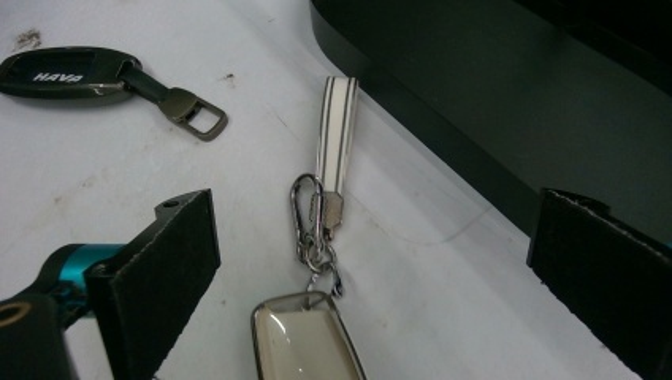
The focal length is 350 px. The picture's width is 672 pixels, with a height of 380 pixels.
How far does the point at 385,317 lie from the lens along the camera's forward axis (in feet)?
0.501

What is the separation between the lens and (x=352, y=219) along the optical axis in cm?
17.4

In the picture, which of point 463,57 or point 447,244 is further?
point 463,57

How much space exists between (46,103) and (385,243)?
229mm

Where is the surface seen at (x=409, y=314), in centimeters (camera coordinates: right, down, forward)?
(3.3, 5.6, 15.3)

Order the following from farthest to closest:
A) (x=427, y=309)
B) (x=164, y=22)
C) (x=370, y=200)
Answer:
(x=164, y=22), (x=370, y=200), (x=427, y=309)

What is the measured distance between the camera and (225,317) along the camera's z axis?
0.510ft

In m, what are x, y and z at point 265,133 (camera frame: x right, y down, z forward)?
(-0.041, -0.032, 0.200)

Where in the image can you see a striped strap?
(336, 132)

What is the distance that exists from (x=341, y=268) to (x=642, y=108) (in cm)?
19.3

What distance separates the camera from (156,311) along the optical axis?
0.219 ft

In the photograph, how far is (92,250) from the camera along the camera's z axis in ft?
0.227

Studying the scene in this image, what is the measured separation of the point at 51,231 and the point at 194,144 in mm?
84

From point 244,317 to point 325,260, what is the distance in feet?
0.146

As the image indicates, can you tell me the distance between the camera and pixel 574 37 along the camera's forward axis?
0.722ft

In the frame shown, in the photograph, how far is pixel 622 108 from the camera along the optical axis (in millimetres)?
195

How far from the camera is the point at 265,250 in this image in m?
0.168

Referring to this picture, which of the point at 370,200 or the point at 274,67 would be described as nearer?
the point at 370,200
